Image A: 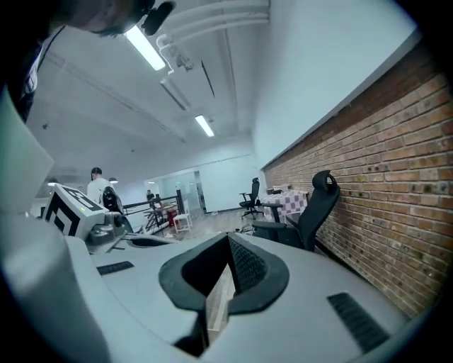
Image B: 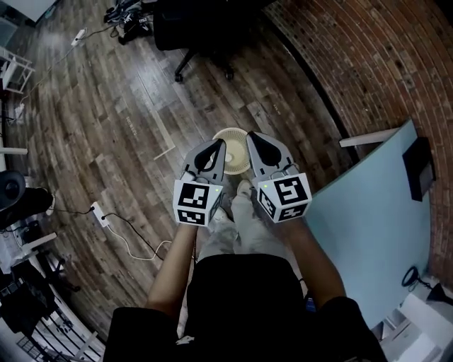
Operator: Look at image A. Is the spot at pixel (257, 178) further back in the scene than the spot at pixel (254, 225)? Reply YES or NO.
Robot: YES.
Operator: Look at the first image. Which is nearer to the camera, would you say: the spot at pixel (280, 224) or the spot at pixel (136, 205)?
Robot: The spot at pixel (280, 224).
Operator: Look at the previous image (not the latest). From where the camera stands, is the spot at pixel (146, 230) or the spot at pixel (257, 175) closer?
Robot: The spot at pixel (146, 230).
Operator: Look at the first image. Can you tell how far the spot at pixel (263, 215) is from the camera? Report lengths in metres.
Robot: 2.83m.
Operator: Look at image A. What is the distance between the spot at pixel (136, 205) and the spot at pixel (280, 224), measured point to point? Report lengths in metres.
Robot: 3.47m.
